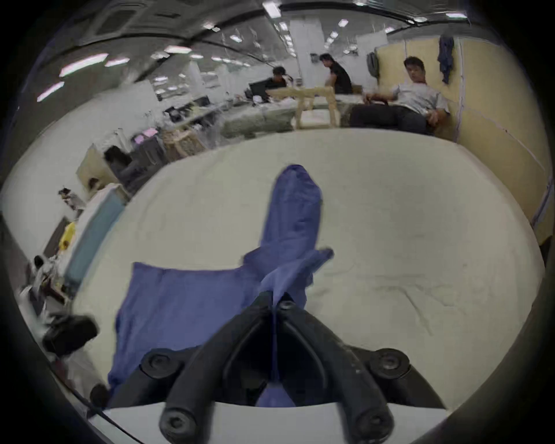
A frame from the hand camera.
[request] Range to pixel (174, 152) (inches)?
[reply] It's roughly 107 inches from the lens.
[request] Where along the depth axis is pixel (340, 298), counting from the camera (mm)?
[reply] The depth is 220 millimetres.
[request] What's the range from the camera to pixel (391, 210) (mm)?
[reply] Looks like 304 millimetres.
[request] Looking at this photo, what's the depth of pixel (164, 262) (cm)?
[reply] The camera is 35 centimetres from pixel (164, 262).
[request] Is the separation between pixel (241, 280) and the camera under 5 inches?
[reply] Nope
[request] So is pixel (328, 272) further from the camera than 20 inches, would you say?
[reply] Nope
